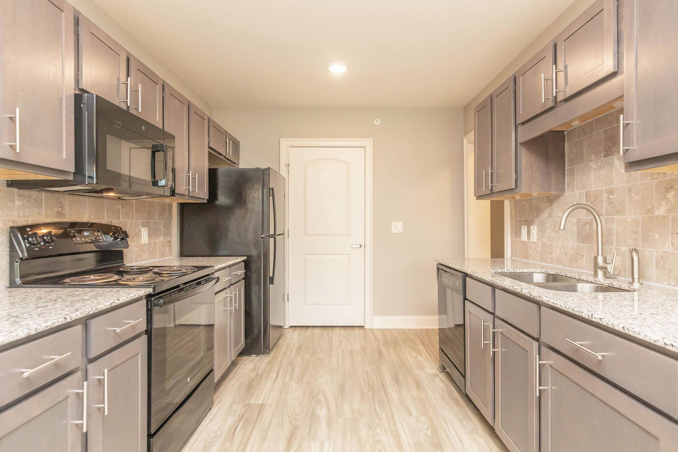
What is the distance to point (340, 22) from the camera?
2.28 meters

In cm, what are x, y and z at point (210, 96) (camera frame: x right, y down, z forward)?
(-135, -136, 360)

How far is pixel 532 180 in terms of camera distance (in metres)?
2.20

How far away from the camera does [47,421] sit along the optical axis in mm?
1021

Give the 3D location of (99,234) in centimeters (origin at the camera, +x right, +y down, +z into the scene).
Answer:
(-143, 5, 205)

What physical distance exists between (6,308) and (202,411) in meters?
1.28

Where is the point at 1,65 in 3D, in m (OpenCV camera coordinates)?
(-1.13, -0.54, 1.15)

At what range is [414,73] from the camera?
3.04 m

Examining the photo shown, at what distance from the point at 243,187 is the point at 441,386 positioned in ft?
7.52

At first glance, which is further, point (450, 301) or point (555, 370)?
point (450, 301)

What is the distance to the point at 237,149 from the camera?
152 inches

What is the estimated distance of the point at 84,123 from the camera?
1.49 m

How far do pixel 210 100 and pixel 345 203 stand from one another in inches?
72.8

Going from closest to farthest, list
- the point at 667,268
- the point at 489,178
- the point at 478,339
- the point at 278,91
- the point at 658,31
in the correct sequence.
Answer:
the point at 658,31 < the point at 667,268 < the point at 478,339 < the point at 489,178 < the point at 278,91

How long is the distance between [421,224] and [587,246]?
1967 millimetres

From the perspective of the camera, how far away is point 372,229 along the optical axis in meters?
3.91

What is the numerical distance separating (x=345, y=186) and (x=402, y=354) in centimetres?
188

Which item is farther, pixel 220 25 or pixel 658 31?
pixel 220 25

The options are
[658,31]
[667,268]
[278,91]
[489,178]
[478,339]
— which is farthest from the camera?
[278,91]

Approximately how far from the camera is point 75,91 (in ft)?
4.96

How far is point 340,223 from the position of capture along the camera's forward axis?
155 inches

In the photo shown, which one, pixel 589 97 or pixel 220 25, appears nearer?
pixel 589 97

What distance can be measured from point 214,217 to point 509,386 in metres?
2.54
